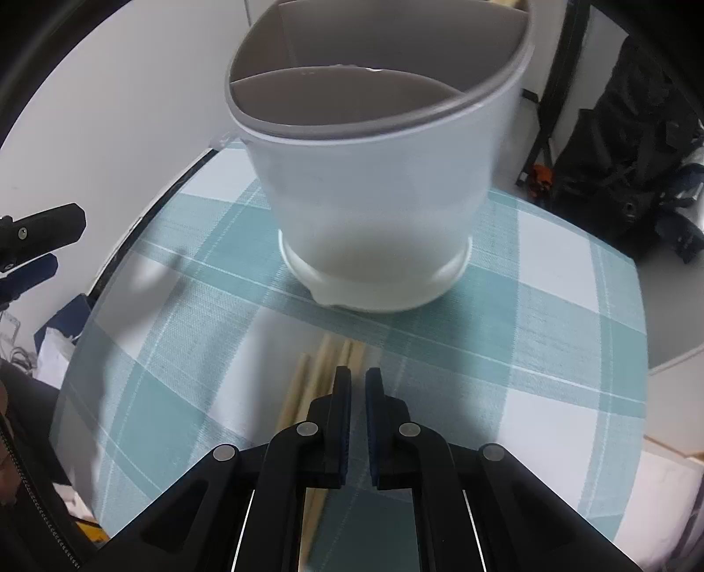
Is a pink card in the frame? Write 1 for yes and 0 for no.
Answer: 0
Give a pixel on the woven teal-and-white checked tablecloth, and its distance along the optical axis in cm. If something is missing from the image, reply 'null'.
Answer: (550, 352), 13.3 cm
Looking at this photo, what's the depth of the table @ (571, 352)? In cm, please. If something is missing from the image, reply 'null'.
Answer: about 13.2 cm
